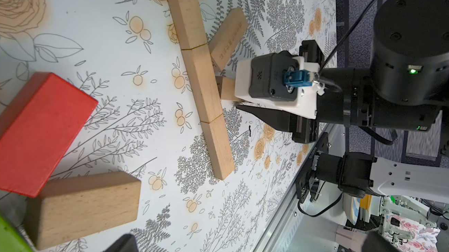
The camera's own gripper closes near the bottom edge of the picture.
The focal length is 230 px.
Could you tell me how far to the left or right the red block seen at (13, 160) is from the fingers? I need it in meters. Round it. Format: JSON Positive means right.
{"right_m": -0.12}
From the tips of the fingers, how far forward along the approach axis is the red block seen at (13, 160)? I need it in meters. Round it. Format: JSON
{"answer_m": 0.03}
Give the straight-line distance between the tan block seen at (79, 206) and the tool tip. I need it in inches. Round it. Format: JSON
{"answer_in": 5}
